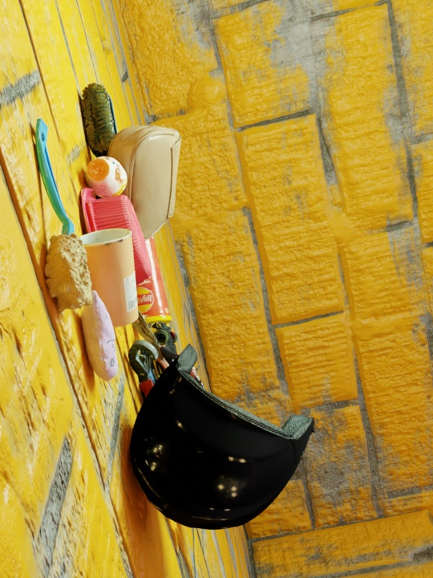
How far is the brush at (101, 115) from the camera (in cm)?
132.0
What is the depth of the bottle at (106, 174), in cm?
118.0
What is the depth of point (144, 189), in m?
1.256
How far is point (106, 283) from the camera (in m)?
0.961
